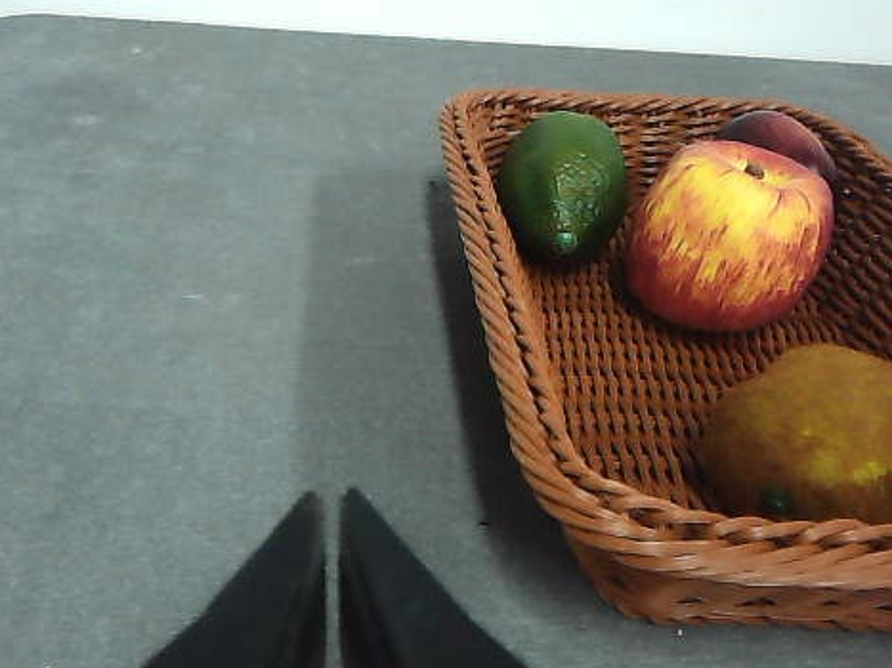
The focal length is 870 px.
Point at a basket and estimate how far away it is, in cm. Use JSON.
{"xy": [549, 405], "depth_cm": 22.8}
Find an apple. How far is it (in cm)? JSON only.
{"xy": [732, 229], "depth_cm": 31.1}
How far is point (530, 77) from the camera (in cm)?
63.7
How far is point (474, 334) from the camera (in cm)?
35.8
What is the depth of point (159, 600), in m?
0.242
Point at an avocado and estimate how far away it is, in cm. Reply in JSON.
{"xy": [566, 186], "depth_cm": 35.8}
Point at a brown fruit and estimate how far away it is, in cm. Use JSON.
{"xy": [822, 434], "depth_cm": 24.0}
